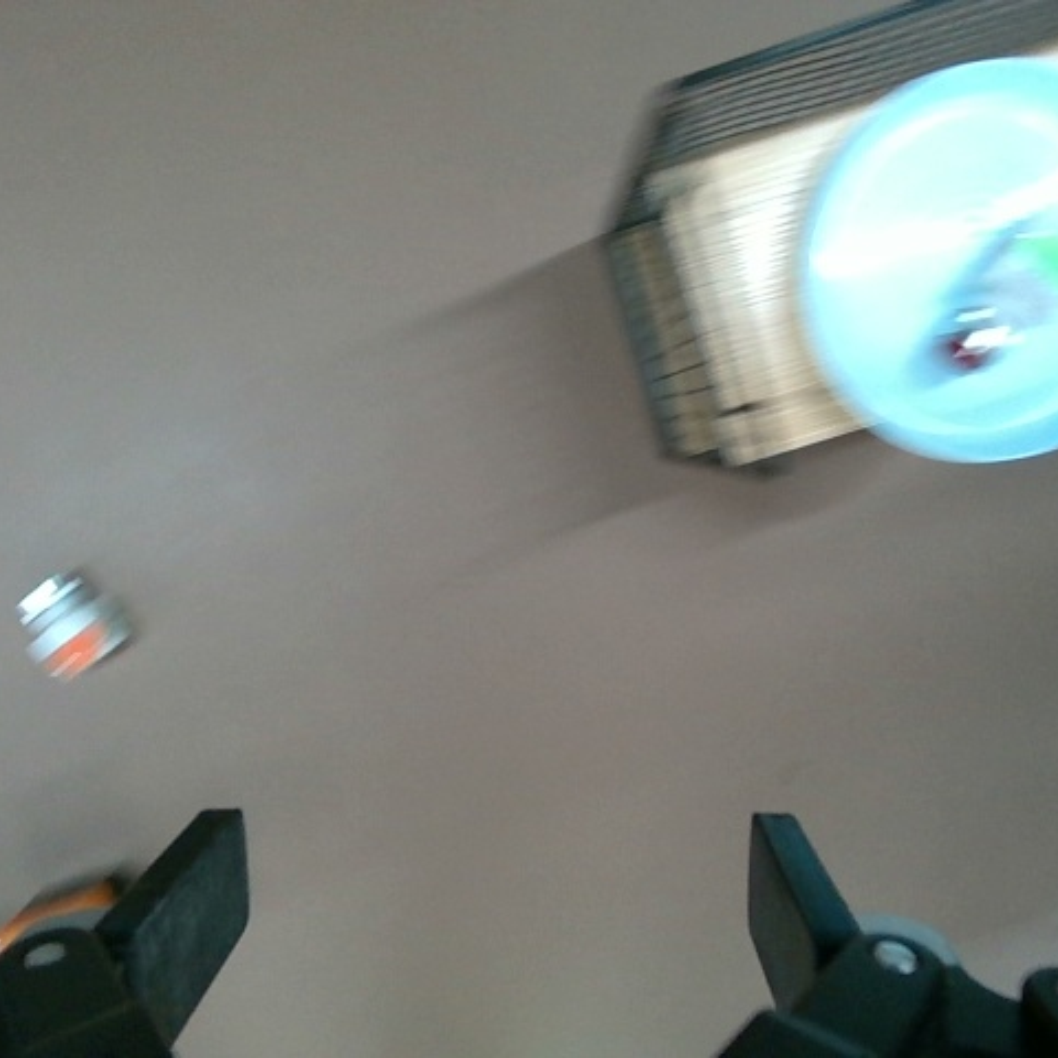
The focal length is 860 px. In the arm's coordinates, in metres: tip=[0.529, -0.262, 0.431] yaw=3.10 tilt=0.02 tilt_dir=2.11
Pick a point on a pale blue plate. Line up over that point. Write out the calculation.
Pale blue plate: pixel (981, 153)
Going straight down, the gripper lands at: (531, 564)
Error right in the image: about 0.225 m
Error up in the image: about 0.217 m
Image right, in the arm's axes = (cos(yaw), sin(yaw)) = (cos(3.10), sin(3.10)) = (-0.999, 0.042)
Image up, in the arm's axes = (-sin(yaw), cos(yaw)) = (-0.042, -0.999)
Move = error right * image right + error up * image up = 0.225 * (-0.999, 0.042) + 0.217 * (-0.042, -0.999) = (-0.234, -0.207) m
Target = tip + move = (0.529, -0.262) + (-0.234, -0.207) = (0.295, -0.469) m
Length of the move = sqrt((-0.234)^2 + (-0.207)^2) = 0.312 m
Lined up before the move (within 0.02 m)? 0.312 >= 0.02, so no
